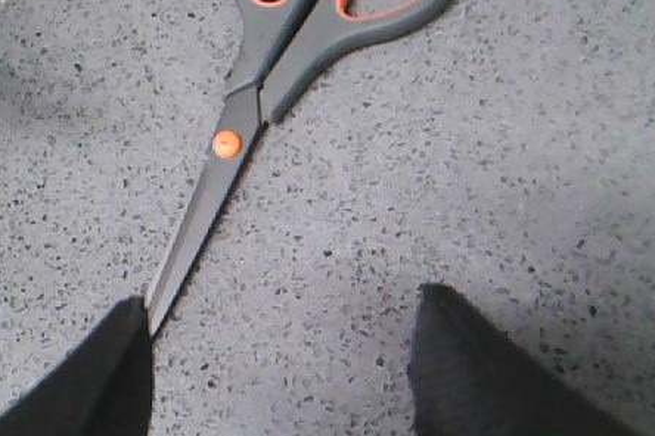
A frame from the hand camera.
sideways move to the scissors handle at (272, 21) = left by 0.003 m
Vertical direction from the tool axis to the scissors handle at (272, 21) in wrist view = up
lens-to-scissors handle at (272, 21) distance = 0.271 m
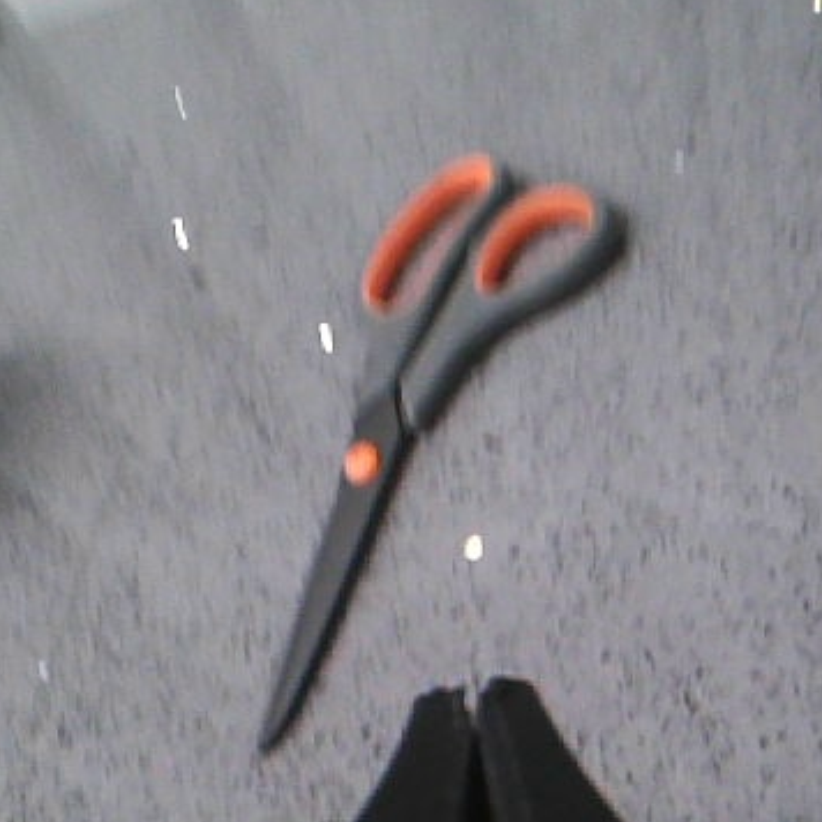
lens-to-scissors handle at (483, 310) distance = 0.319 m
